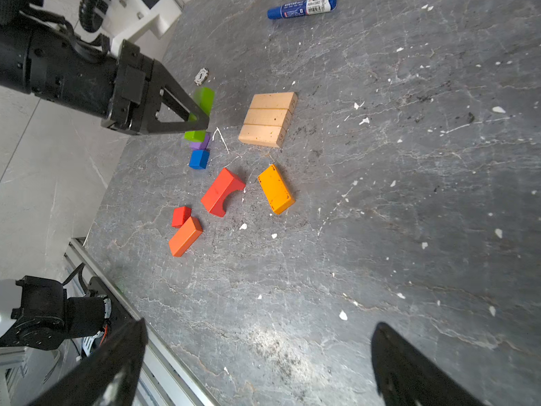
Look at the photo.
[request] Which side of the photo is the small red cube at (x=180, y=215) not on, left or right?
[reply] right
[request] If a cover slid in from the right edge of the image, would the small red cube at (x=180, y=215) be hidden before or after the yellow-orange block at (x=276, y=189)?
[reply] after
